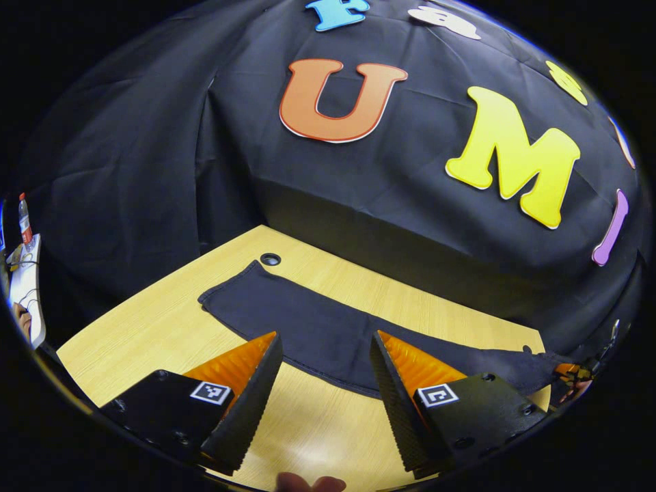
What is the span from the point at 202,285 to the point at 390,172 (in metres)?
0.495

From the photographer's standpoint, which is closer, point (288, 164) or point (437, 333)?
point (437, 333)

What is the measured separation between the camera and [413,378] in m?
0.081

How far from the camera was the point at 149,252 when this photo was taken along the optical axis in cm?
57.9

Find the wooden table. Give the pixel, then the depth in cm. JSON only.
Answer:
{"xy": [158, 328], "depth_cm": 28.1}

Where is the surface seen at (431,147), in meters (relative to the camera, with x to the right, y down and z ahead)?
(0.216, -0.238, 0.380)

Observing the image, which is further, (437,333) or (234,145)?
(234,145)

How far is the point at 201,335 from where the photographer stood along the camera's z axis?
30.2 cm

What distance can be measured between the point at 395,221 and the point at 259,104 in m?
0.525

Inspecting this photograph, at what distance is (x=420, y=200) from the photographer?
0.436m

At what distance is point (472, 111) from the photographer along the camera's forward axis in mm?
300

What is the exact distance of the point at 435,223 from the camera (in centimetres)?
44.2

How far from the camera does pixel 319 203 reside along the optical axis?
1.775 feet

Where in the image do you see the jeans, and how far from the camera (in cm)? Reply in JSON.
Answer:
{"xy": [322, 335], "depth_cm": 35.7}

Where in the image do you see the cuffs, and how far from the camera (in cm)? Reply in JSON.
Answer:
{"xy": [226, 287], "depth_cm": 39.9}

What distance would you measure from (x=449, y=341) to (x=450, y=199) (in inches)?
14.36

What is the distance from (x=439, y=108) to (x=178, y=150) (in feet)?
2.408

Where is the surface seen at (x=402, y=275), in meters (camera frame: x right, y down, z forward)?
(0.202, 0.090, 0.568)

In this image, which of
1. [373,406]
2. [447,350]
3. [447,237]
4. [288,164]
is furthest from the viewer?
[288,164]

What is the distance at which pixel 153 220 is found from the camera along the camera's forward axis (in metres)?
0.553
